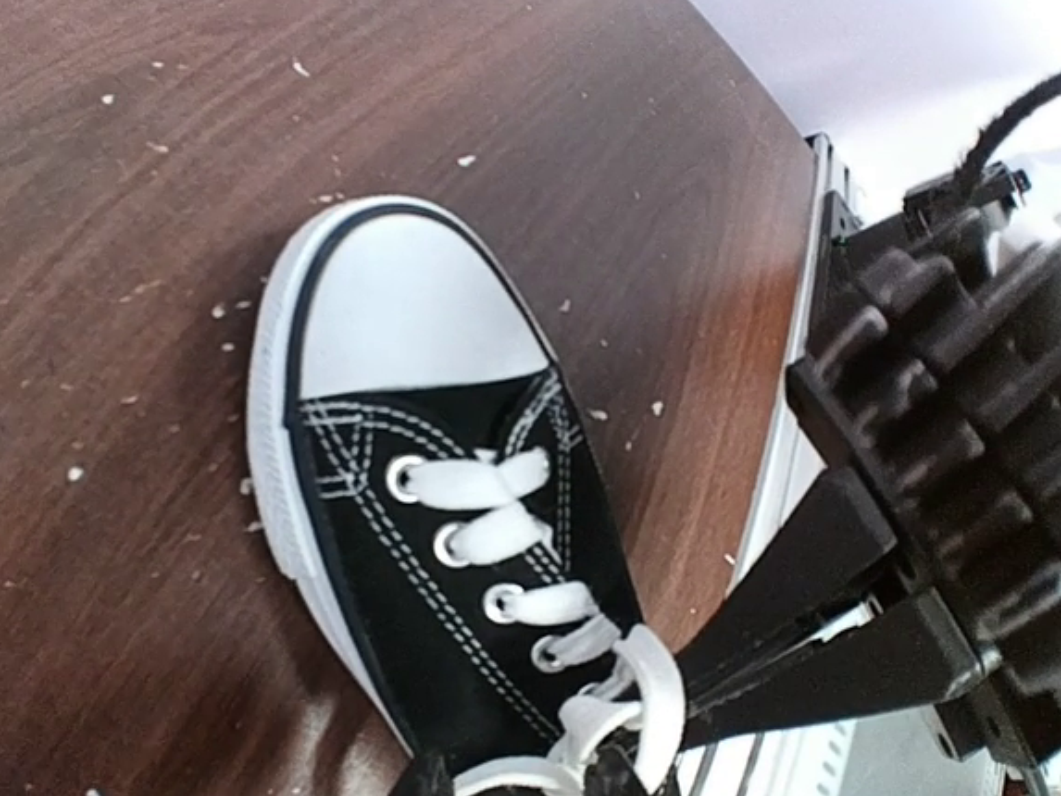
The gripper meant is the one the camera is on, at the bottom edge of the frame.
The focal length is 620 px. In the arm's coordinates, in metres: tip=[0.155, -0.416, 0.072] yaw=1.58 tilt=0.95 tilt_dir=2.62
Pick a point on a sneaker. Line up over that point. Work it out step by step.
Sneaker: pixel (430, 493)
Going straight down, the gripper lands at: (374, 736)
Error right in the picture ≈ -0.009 m (measured parallel to the ground, though from here the point appears right of the landing spot)
Error up in the picture ≈ 0.052 m
Picture right, in the arm's axes = (cos(yaw), sin(yaw)) = (cos(1.58), sin(1.58)) = (-0.009, 1.000)
Picture up, in the arm's axes = (-sin(yaw), cos(yaw)) = (-1.000, -0.009)
Move = error right × picture right + error up × picture up = -0.009 × (-0.009, 1.000) + 0.052 × (-1.000, -0.009) = (-0.052, -0.009) m
Goal = tip + move = (0.155, -0.416) + (-0.052, -0.009) = (0.103, -0.425) m
Length of the move = √((-0.052)² + (-0.009)²) = 0.053 m
Lined up before moving (within 0.02 m)? 0.053 ≥ 0.02, so no
